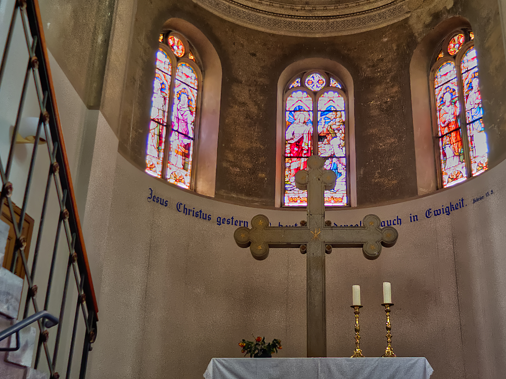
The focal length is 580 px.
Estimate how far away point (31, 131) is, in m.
5.211
